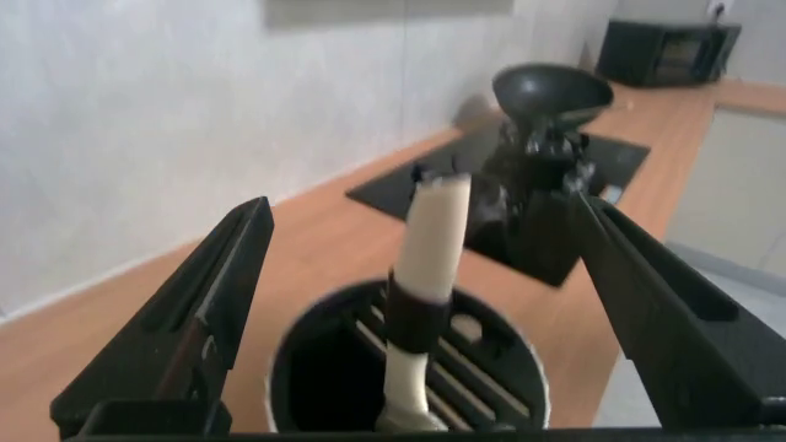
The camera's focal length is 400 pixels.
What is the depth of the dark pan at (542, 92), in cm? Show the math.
Physical size ≈ 27.0 cm
Edges: (493, 92), (612, 92)
Size in pixels = 612 − 493 = 119 px
Depth = focal length × physical size ÷ size in pixels = 400 × 27.0 ÷ 119 = 90.8 cm
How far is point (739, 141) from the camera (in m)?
1.30
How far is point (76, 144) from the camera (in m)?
0.43
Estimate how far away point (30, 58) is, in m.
0.37
